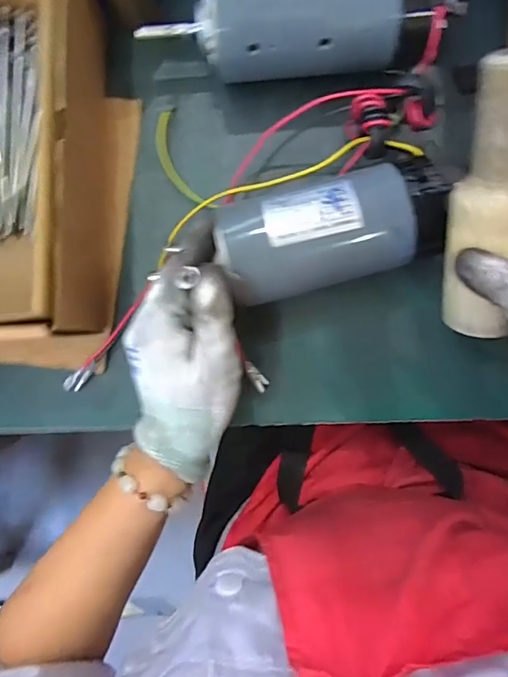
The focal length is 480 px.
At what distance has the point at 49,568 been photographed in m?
0.320

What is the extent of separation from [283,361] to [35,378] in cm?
20.7

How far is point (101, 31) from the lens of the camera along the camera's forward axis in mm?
365

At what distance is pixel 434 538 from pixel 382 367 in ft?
0.481

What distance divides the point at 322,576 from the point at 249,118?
32.6 centimetres

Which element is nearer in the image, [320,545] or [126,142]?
[320,545]

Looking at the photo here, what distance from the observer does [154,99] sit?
1.273 ft

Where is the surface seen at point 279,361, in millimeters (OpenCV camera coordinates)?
(21, 18, 389)

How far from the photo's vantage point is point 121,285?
39.5cm

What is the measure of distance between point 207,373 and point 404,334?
0.601ft

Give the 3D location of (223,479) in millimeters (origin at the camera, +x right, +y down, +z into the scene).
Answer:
(-31, 144, 507)

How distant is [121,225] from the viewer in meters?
0.391

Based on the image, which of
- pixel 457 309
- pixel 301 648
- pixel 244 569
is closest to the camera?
pixel 301 648

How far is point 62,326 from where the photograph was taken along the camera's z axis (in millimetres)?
306

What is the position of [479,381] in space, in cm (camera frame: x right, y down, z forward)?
(17.9, 3.4, 38.0)

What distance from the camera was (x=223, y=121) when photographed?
0.380 m

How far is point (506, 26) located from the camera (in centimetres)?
36.8

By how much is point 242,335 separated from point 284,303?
0.139 feet

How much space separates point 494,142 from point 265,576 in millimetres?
254

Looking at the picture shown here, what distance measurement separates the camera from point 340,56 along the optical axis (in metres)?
0.335

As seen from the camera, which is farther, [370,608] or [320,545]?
[320,545]

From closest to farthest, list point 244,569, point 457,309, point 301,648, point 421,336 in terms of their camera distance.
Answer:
point 301,648 < point 244,569 < point 457,309 < point 421,336

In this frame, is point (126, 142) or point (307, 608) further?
point (126, 142)
